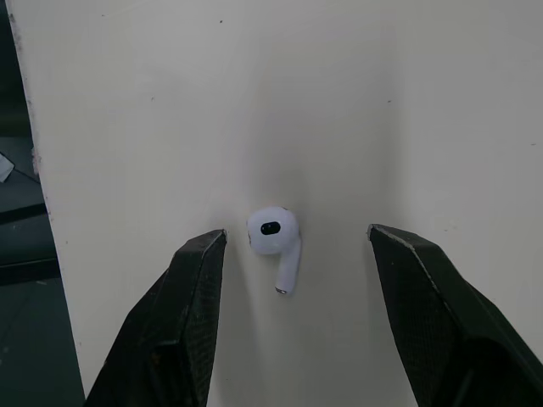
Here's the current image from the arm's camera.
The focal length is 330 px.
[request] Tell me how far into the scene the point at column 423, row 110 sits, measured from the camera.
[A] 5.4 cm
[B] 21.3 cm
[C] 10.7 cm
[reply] C
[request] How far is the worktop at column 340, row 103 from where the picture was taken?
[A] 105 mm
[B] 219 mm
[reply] A
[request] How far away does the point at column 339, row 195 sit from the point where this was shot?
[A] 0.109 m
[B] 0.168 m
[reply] A
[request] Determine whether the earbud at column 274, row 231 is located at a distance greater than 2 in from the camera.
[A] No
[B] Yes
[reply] B
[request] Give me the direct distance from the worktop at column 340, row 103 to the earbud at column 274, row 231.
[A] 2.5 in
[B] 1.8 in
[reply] B
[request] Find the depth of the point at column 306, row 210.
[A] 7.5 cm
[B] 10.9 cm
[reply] B
